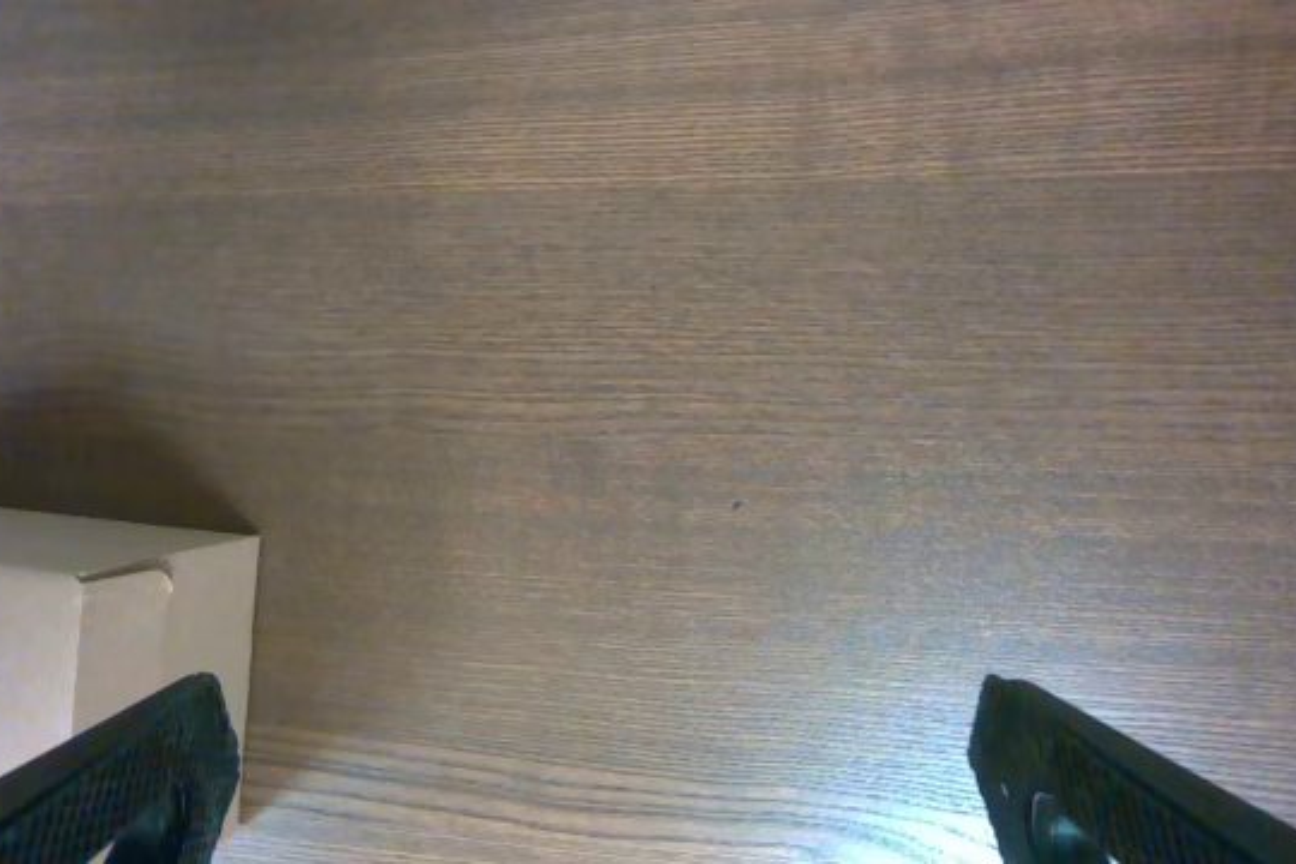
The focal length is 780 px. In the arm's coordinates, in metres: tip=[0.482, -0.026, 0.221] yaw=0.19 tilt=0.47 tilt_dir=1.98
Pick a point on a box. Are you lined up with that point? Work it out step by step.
Box: pixel (32, 615)
Where the gripper would land: (674, 533)
Error right in the image ≈ -0.200 m
Error up in the image ≈ -0.021 m
Image right, in the arm's axes = (cos(yaw), sin(yaw)) = (cos(0.19), sin(0.19)) = (0.982, 0.189)
Image up, in the arm's axes = (-sin(yaw), cos(yaw)) = (-0.189, 0.982)
Move = error right × image right + error up × image up = -0.200 × (0.982, 0.189) + (-0.021) × (-0.189, 0.982) = (-0.192, -0.058) m
New position = tip + move = (0.482, -0.026) + (-0.192, -0.058) = (0.290, -0.084) m
Distance to move = √((-0.192)² + (-0.058)²) = 0.201 m
Lined up (within 0.02 m)? 0.201 ≥ 0.02, so no
